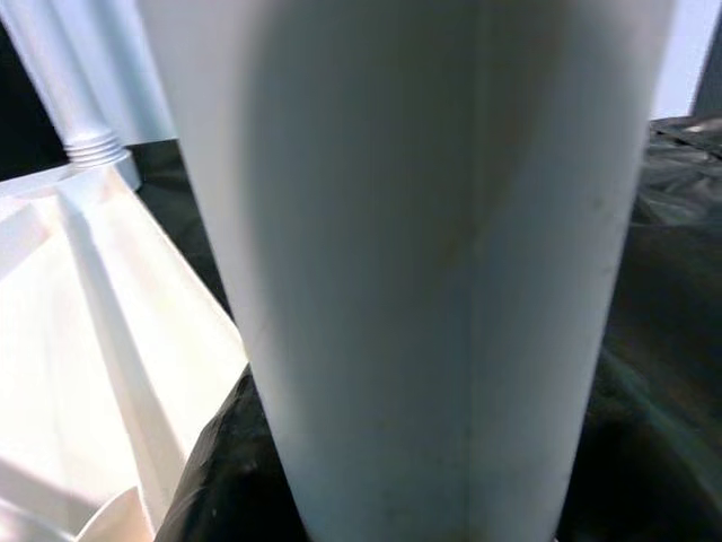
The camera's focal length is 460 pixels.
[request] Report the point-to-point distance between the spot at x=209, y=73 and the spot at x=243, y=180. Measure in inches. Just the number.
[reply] 0.4
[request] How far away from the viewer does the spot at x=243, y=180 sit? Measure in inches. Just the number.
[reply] 1.9
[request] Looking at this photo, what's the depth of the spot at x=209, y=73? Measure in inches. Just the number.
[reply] 1.8
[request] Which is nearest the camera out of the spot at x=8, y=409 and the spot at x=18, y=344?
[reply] spot at x=8, y=409
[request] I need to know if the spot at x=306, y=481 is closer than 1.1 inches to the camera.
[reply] no
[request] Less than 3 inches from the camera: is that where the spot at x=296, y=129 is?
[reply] yes
